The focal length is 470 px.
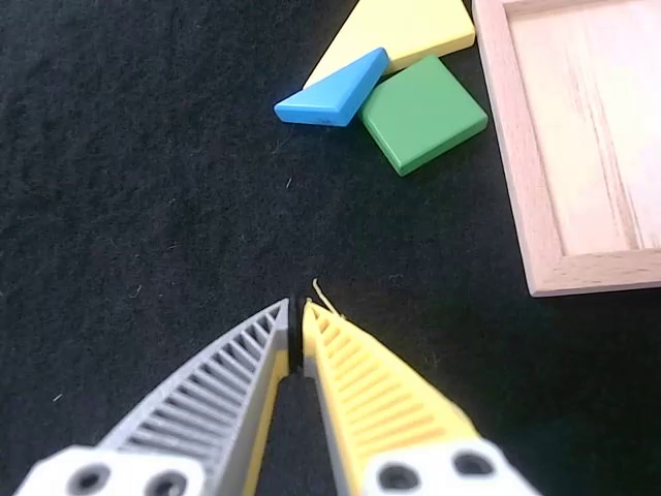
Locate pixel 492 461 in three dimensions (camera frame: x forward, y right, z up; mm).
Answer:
(76, 28, -35)

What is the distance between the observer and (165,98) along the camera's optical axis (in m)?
0.206

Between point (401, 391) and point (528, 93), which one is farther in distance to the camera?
point (528, 93)

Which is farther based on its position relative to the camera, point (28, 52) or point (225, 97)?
point (28, 52)

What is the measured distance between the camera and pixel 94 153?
0.204 meters

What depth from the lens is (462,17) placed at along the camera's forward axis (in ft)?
0.598

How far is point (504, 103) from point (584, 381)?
0.310 feet

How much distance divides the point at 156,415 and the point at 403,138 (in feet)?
0.403

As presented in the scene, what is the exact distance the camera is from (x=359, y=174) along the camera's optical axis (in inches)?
6.92

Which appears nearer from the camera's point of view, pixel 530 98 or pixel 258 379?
pixel 258 379

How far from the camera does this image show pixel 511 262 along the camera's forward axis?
15.6cm

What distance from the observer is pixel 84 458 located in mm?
75

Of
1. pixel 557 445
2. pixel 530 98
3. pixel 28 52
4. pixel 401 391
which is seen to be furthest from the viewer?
pixel 28 52

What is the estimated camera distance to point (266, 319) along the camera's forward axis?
0.411 feet

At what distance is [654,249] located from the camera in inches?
5.64

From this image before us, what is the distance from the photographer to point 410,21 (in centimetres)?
18.6

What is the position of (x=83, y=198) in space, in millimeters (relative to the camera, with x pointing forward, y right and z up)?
(198, -99, 18)

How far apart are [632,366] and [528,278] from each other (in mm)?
38

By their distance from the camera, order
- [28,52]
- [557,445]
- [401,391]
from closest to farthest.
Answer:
[401,391], [557,445], [28,52]

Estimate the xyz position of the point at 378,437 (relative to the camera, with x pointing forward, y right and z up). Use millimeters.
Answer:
(86, 11, -36)

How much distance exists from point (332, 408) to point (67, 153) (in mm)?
175

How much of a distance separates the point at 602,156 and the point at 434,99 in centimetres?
6.0

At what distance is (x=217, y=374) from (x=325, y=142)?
0.108 meters
